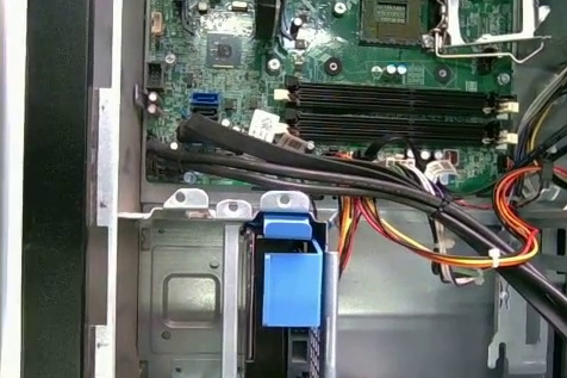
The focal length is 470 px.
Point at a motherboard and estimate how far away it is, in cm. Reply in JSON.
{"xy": [291, 36], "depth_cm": 30.4}
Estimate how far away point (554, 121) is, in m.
0.328
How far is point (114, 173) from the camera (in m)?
0.152
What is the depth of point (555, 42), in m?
0.292
